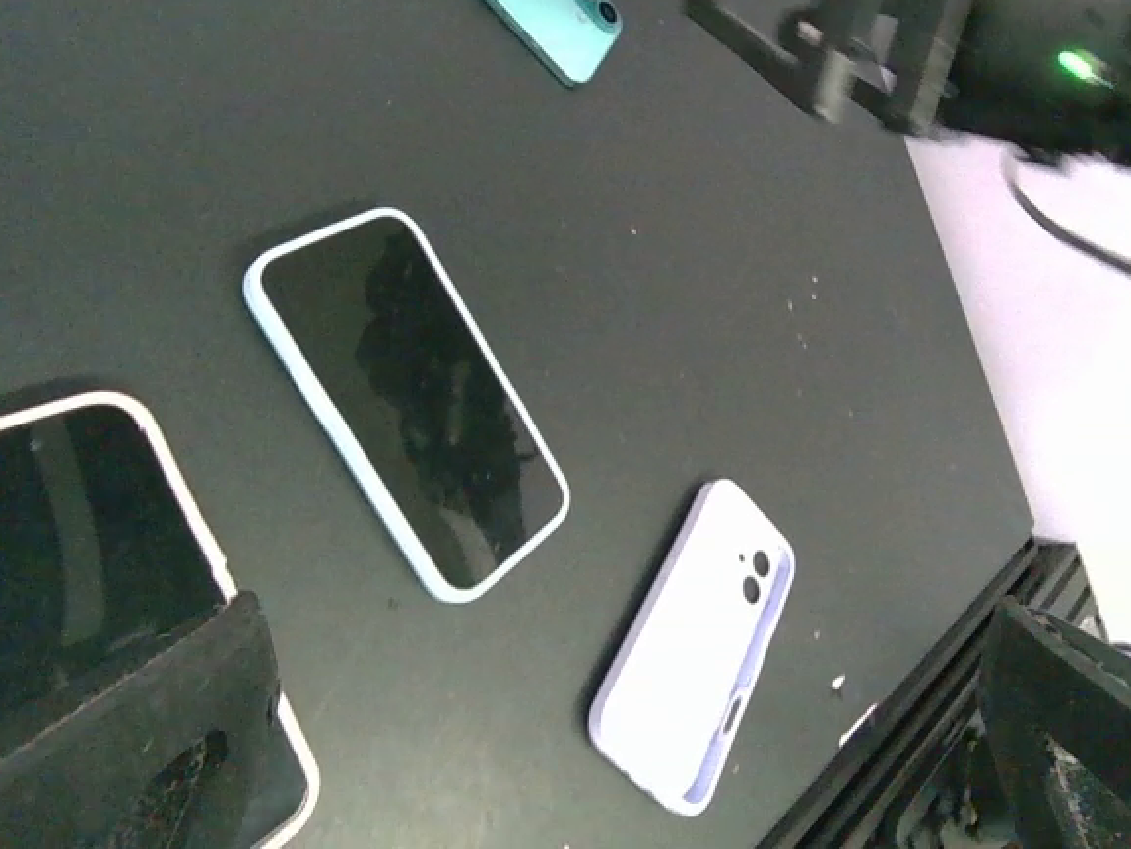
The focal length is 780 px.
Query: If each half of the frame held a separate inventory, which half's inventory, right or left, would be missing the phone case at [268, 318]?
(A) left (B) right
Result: B
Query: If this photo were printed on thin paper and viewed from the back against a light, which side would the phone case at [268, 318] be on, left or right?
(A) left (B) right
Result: B
